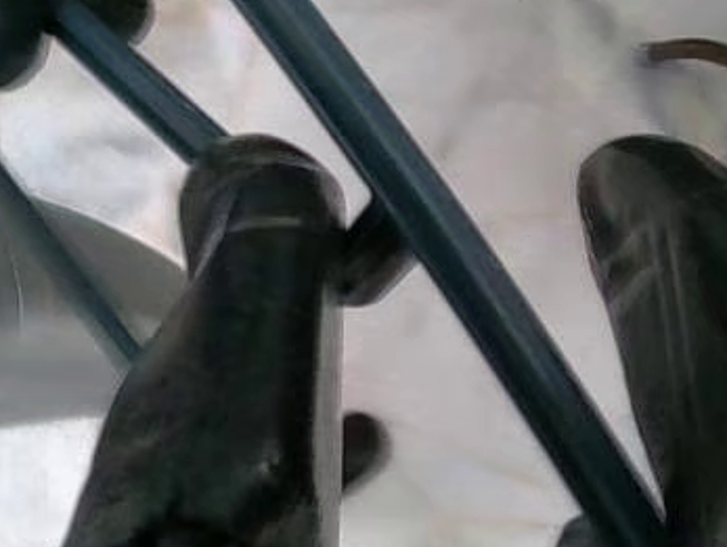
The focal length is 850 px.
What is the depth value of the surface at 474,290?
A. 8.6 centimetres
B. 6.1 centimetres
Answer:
A
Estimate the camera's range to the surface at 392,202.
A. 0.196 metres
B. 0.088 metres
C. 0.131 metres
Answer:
B
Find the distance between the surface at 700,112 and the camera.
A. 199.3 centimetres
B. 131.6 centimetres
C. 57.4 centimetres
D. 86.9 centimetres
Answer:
D
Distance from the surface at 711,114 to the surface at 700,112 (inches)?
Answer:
0.4 inches
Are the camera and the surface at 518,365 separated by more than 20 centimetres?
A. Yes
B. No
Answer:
B
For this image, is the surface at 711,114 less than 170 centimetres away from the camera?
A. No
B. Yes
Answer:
B
